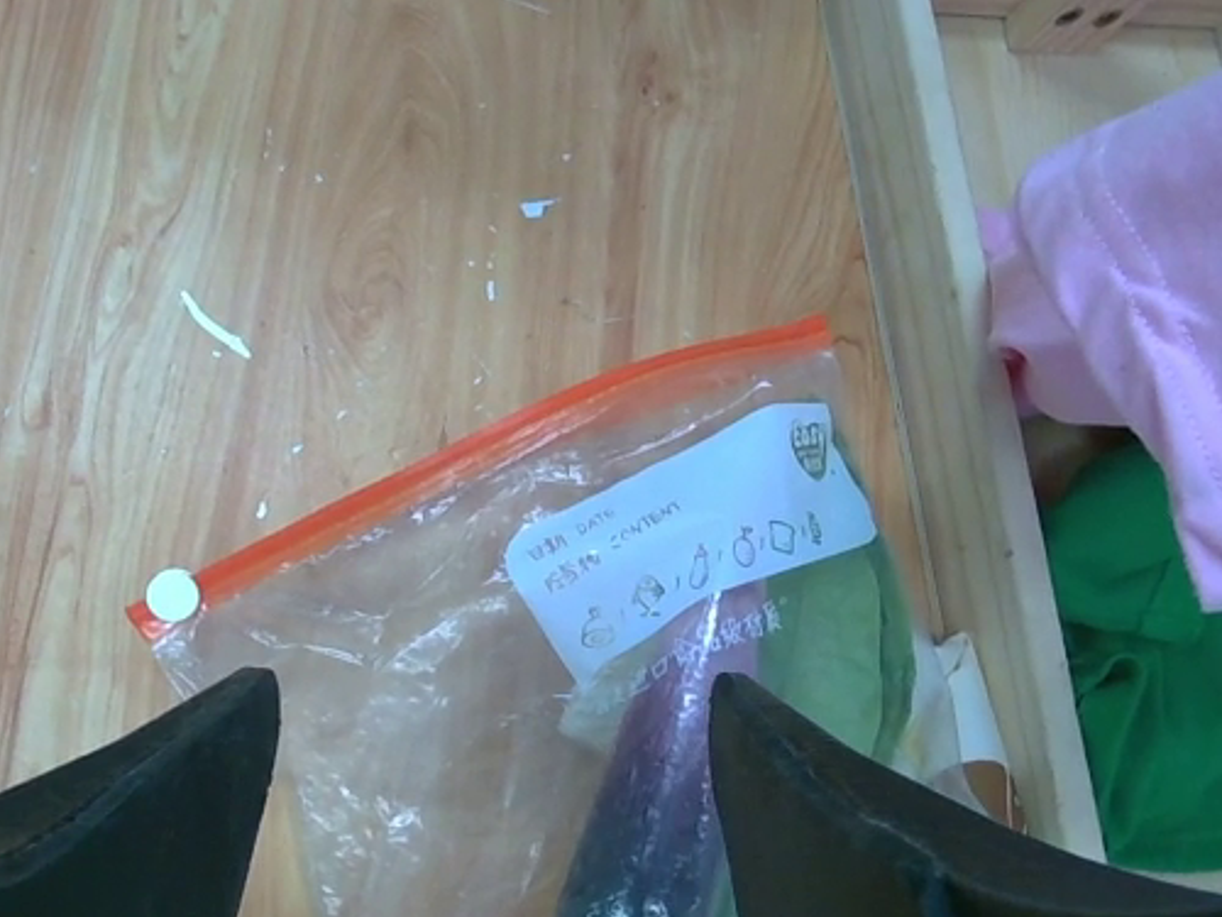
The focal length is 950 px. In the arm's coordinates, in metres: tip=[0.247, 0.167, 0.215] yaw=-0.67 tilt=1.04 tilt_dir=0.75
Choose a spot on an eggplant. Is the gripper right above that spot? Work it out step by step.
Eggplant: pixel (643, 896)
Spot straight below the gripper: (367, 712)
Offset right in the image ≈ 0.068 m
Offset up in the image ≈ -0.051 m
Image right, in the arm's axes = (cos(yaw), sin(yaw)) = (cos(-0.67), sin(-0.67)) = (0.784, -0.621)
Image up, in the arm's axes = (-sin(yaw), cos(yaw)) = (0.621, 0.784)
Move = offset right * image right + offset up * image up = 0.068 * (0.784, -0.621) + (-0.051) * (0.621, 0.784) = (0.022, -0.082) m
Target = tip + move = (0.247, 0.167) + (0.022, -0.082) = (0.269, 0.085) m
Length of the move = sqrt(0.022^2 + (-0.082)^2) = 0.085 m
Lined up (within 0.02 m)? 0.085 >= 0.02, so no
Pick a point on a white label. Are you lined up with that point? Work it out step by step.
White label: pixel (763, 500)
Spot straight below the gripper: (367, 712)
Offset right in the image ≈ 0.108 m
Offset up in the image ≈ 0.063 m
Image right, in the arm's axes = (cos(yaw), sin(yaw)) = (cos(-0.67), sin(-0.67)) = (0.784, -0.621)
Image up, in the arm's axes = (-sin(yaw), cos(yaw)) = (0.621, 0.784)
Move = offset right * image right + offset up * image up = 0.108 * (0.784, -0.621) + 0.063 * (0.621, 0.784) = (0.124, -0.018) m
Target = tip + move = (0.247, 0.167) + (0.124, -0.018) = (0.371, 0.149) m
Length of the move = sqrt(0.124^2 + (-0.018)^2) = 0.125 m
Lined up (within 0.02 m)? 0.125 >= 0.02, so no
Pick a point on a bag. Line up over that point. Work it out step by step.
Bag: pixel (497, 634)
Spot straight below the gripper: (367, 712)
Offset right in the image ≈ 0.046 m
Offset up in the image ≈ 0.029 m
Image right, in the arm's axes = (cos(yaw), sin(yaw)) = (cos(-0.67), sin(-0.67)) = (0.784, -0.621)
Image up, in the arm's axes = (-sin(yaw), cos(yaw)) = (0.621, 0.784)
Move = offset right * image right + offset up * image up = 0.046 * (0.784, -0.621) + 0.029 * (0.621, 0.784) = (0.054, -0.006) m
Target = tip + move = (0.247, 0.167) + (0.054, -0.006) = (0.301, 0.161) m
Length of the move = sqrt(0.054^2 + (-0.006)^2) = 0.054 m
Lined up already (within 0.02 m)? 0.054 >= 0.02, so no
